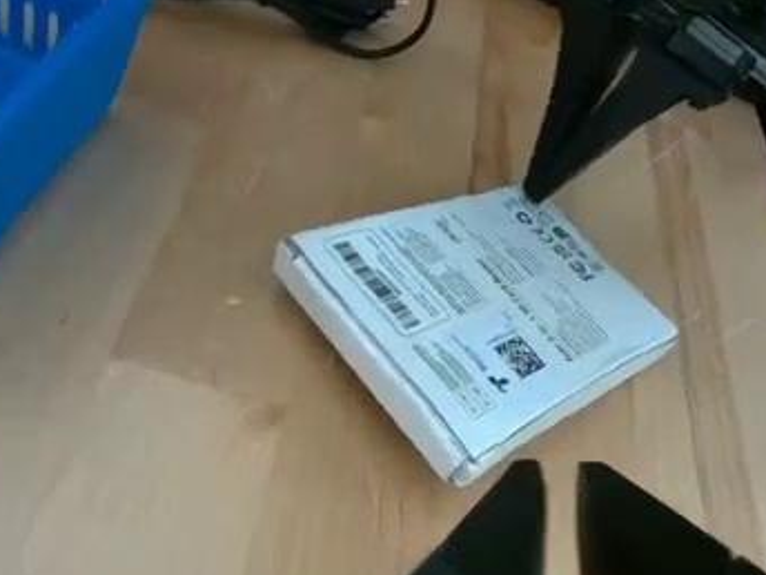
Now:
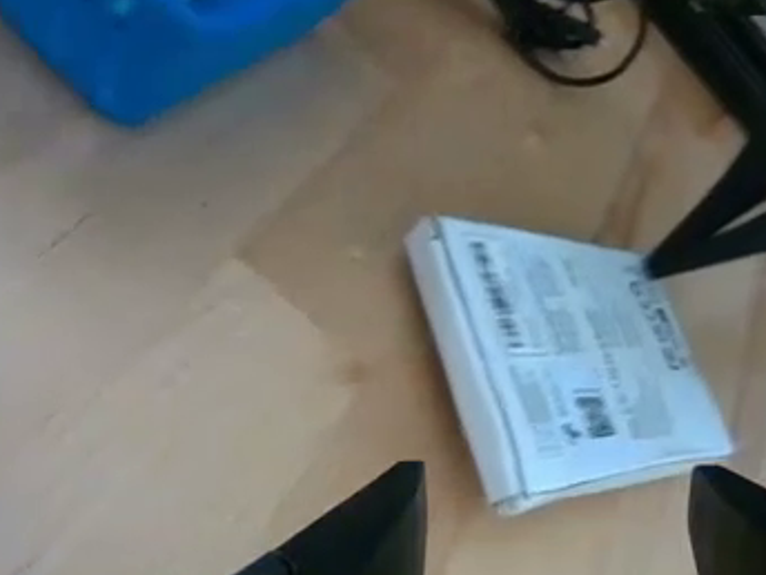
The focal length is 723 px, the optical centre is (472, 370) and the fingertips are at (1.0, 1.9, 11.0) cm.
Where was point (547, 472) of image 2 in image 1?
[486, 429]
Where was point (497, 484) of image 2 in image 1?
[443, 461]
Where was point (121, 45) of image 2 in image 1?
out of view
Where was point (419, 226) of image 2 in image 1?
[278, 251]
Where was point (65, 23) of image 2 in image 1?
out of view
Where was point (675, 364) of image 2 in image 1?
[589, 273]
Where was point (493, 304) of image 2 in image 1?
[377, 294]
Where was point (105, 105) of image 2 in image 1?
out of view
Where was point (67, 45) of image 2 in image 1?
out of view
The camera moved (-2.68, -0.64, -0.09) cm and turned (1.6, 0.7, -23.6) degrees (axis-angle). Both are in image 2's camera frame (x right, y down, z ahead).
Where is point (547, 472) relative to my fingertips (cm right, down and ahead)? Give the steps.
In image 1: (486, 429)
Lens distortion: small
Without the rotation = (486, 429) rotated by (-1.6, -0.7, 23.6) degrees = (448, 448)
Parallax in x = 448 − 547 = -99 px
Pixels from centre = 448 − 472 = -24 px
Depth = (focal length × move right − pixels from centre × move ahead) ÷ parallax = (723 × (-2.68) − (-24) × (-0.09)) ÷ (-99) = (-1937.64 − 2.16) ÷ (-99) = -1939.8 ÷ (-99) = 19.6 cm
Right of the camera = (x − centre x) × depth ÷ focal length = (547 − 472) × 19.6 ÷ 723 = 2.0 cm
Down from the camera = (y − centre y) × depth ÷ focal length = (472 − 370) × 19.6 ÷ 723 = 2.8 cm
From the fingertips = (right, down, depth) − fingertips = (2.0, 2.8, 19.6) − (1.0, 1.9, 11.0) = (1.0, 0.9, 8.6) cm
Between the fingers? no
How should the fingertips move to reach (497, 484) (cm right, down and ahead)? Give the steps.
In image 1: (443, 461)
Lens distortion: small
Without the rotation = (443, 461) rotated by (-1.6, -0.7, 23.6) degrees = (396, 460)
Parallax in x = 396 − 497 = -101 px
Pixels from centre = 396 − 472 = -76 px
Depth = (focal length × move right − pixels from centre × move ahead) ÷ parallax = (723 × (-2.68) − (-76) × (-0.09)) ÷ (-101) = (-1937.64 − 6.84) ÷ (-101) = -1944.48 ÷ (-101) = 19.3 cm
Right of the camera = (x − centre x) × depth ÷ focal length = (497 − 472) × 19.3 ÷ 723 = 0.7 cm
Down from the camera = (y − centre y) × depth ÷ focal length = (484 − 370) × 19.3 ÷ 723 = 3.0 cm
From the fingertips = (right, down, depth) − fingertips = (0.7, 3.0, 19.3) − (1.0, 1.9, 11.0) = (-0.3, 1.1, 8.3) cm
Between the fingers? no
